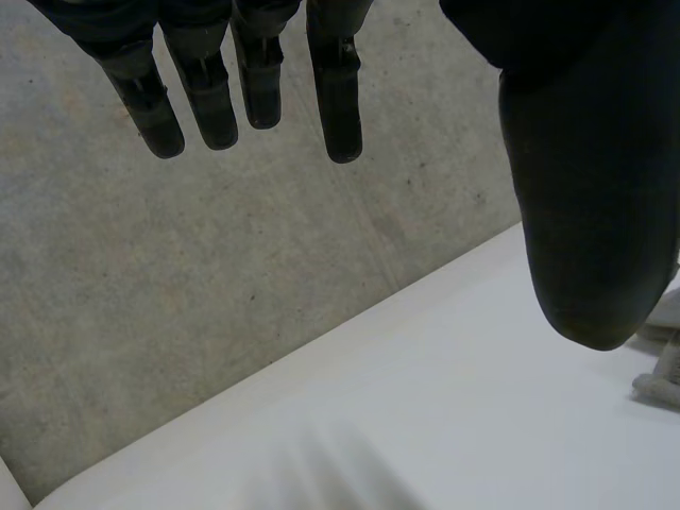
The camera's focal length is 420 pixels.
**Question:** is the camera less than 0.8 m away from the spot at pixel column 187, row 483
**Answer:** Yes.

**Question:** Report the depth value at the spot at pixel column 295, row 86.
**Answer:** 0.638 m.

**Question:** Can you tell how far the spot at pixel column 236, row 218 is from the camera?
**Answer:** 0.608 m.

**Question:** How far does the camera sit from the spot at pixel column 421, row 142?
**Answer:** 0.699 m.

**Question:** How far is the spot at pixel column 111, row 430 from where the picture was taken?
**Answer:** 0.553 m.

**Question:** For the log: distance between the spot at pixel column 275, row 339 and the spot at pixel column 187, row 483?
**Answer:** 0.248 m.

**Question:** Camera-to-spot at pixel column 456, row 245 range?
**Answer:** 0.713 m.

